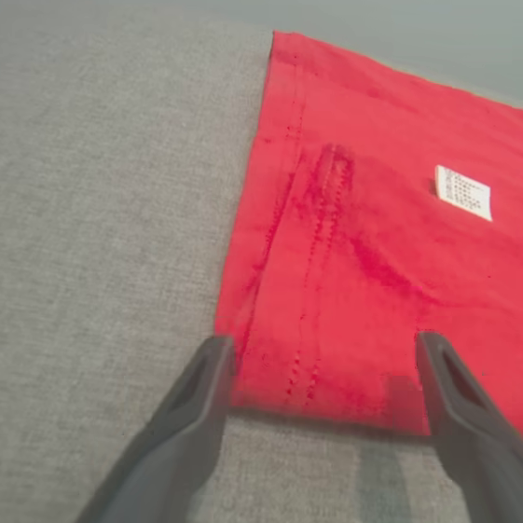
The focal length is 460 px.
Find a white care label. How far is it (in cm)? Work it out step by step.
Pixel: (463, 192)
Opposite edges: (436, 180), (489, 204)
Span in pixels = √((489 - 436)² + (204 - 180)²) = 58 px
Actual span ≈ 2.4 cm
Depth = focal length × actual span / span in pixels = 460 × 2.4 / 58 = 19.0 cm
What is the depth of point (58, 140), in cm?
16.3
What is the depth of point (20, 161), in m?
0.151
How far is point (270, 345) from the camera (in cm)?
11.6
